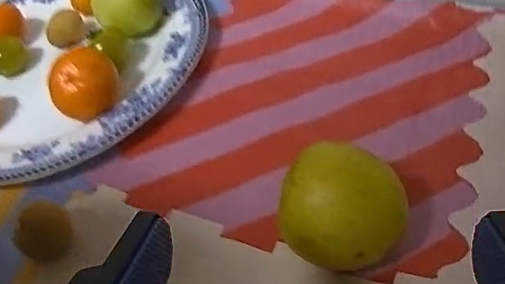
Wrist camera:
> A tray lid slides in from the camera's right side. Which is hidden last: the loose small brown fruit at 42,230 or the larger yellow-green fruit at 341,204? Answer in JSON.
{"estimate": "the loose small brown fruit"}
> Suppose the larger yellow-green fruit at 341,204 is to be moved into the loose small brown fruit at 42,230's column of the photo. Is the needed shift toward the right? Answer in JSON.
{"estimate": "no"}
